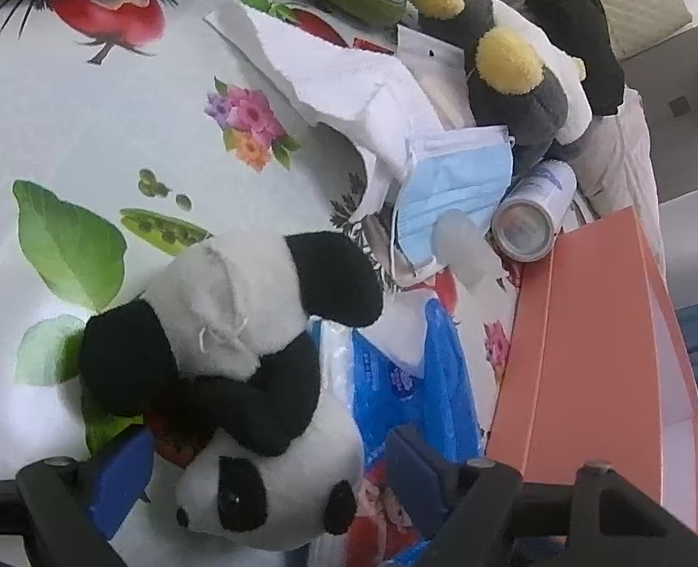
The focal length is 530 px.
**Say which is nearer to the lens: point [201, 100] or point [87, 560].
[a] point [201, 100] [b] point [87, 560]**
b

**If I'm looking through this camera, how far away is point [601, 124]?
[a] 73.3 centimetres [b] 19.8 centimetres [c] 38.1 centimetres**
a

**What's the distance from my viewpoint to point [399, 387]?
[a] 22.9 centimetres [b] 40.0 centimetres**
a

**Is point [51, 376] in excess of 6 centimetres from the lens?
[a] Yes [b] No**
a

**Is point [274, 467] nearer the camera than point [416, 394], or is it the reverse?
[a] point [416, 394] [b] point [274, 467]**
b

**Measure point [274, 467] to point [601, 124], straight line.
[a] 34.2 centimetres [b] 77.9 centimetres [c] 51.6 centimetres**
b

